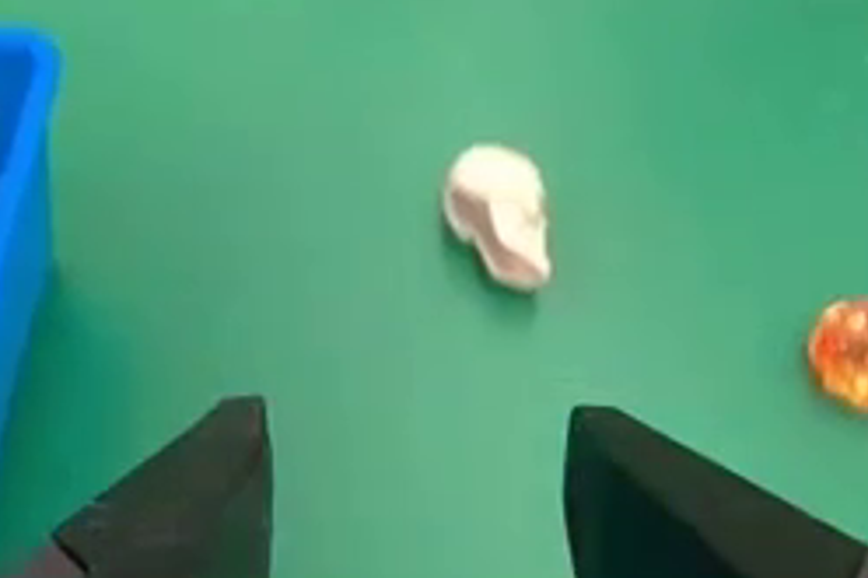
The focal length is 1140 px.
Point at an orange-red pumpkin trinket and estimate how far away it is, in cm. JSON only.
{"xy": [866, 355], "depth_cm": 24.5}
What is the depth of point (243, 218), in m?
0.273
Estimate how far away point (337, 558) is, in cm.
22.7
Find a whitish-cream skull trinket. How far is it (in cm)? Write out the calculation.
Pixel: (498, 215)
Endpoints: (489, 144), (501, 287)
Apparent size = √((501 - 489)² + (287 - 144)²) = 144 px
Physical size ≈ 3.3 cm
Distance = focal length × physical size / apparent size = 1140 × 3.3 / 144 = 26.1 cm
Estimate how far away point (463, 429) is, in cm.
24.3
